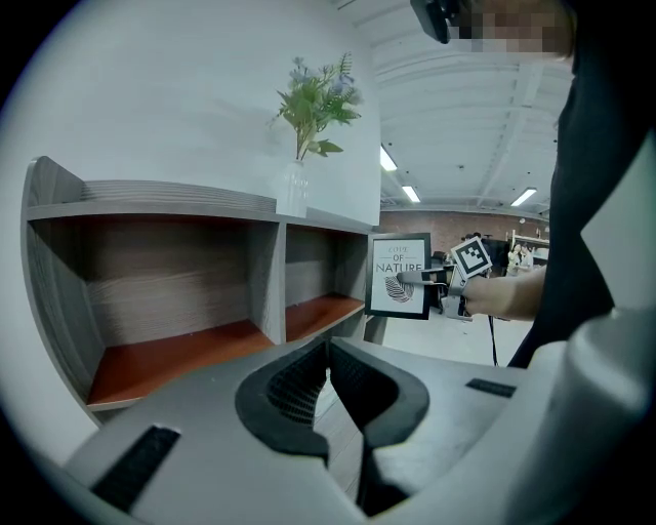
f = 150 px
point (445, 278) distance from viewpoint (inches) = 11
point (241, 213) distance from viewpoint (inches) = 7
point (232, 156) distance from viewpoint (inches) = 10
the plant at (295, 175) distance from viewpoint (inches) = 12
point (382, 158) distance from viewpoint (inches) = 87
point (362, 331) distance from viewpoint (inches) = 20
